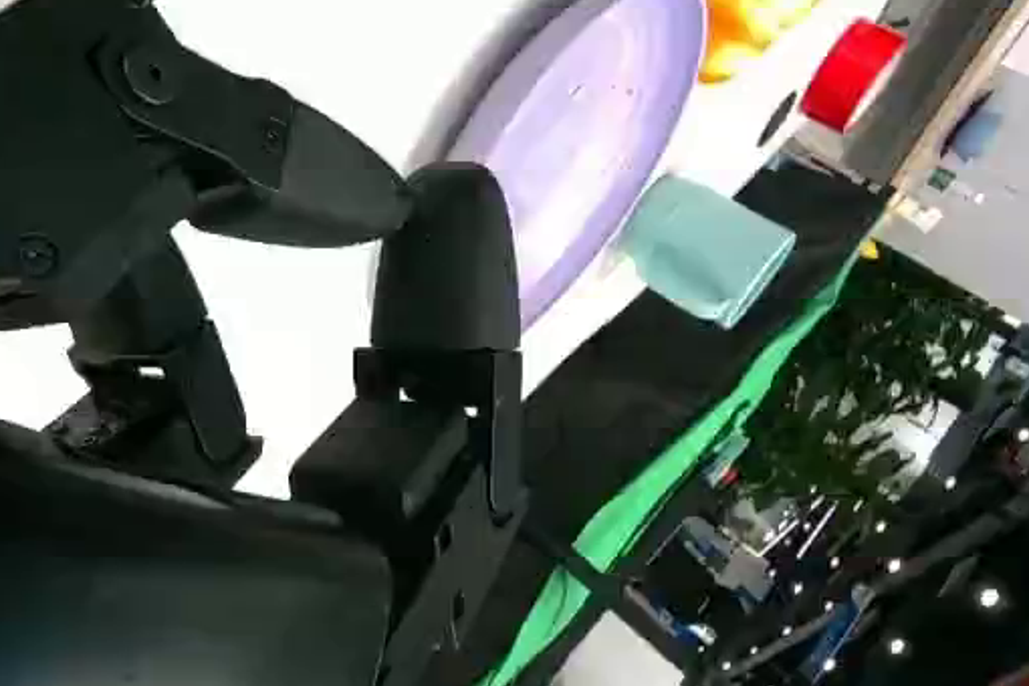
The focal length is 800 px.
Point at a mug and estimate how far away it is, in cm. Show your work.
Position in the image: (709, 247)
Opposite edges: (673, 303), (729, 198)
Size in the image = sqrt((729 - 673)**2 + (303 - 198)**2) = 119 px
True size ~ 8.0 cm
Depth = focal length * true size / size in the image = 800 * 8.0 / 119 = 53.8 cm
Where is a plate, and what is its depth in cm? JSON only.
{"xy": [590, 122], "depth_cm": 38.7}
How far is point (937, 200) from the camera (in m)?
2.363
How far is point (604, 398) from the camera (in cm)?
103.1
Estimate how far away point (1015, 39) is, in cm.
170.7
